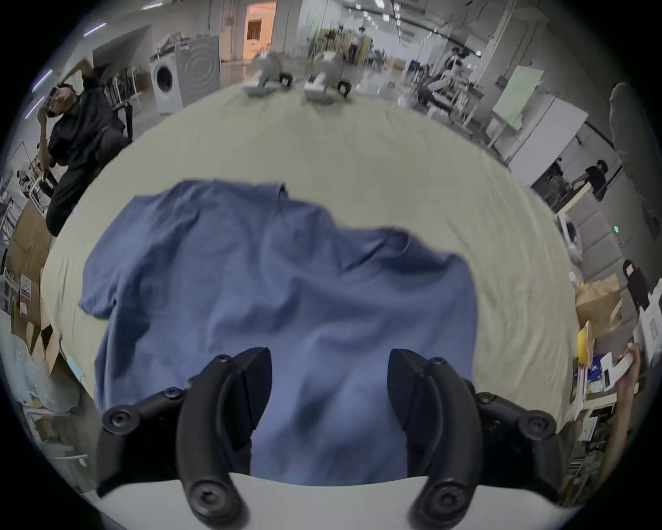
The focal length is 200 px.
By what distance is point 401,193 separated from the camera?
312 mm

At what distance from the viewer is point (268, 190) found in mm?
251

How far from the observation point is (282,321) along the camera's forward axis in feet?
0.610

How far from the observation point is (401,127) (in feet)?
1.599

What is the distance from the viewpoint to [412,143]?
0.440m

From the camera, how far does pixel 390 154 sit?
374 mm

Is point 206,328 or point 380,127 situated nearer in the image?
point 206,328

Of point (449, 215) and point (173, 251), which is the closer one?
point (173, 251)

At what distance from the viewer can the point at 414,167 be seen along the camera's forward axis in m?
0.371

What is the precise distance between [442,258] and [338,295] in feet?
0.536

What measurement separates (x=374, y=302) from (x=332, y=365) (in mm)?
78

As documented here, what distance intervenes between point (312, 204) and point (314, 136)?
21.4cm

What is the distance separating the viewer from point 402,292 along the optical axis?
0.719ft

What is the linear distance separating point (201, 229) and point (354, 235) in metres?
0.196

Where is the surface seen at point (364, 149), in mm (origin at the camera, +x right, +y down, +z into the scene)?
(70, -242, 361)

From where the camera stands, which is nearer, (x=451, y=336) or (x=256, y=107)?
(x=451, y=336)

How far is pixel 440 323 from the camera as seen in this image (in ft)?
0.684

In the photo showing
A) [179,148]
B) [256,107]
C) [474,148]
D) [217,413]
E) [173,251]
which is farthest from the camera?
[474,148]

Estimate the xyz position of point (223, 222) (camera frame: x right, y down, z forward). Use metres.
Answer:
(-0.136, -0.055, 0.221)

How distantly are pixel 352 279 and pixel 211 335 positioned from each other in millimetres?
163

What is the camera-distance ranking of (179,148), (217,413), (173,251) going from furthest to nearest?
1. (179,148)
2. (173,251)
3. (217,413)

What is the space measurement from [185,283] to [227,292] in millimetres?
58

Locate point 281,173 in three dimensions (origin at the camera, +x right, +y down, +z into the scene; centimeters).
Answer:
(-7.8, -14.6, 28.0)
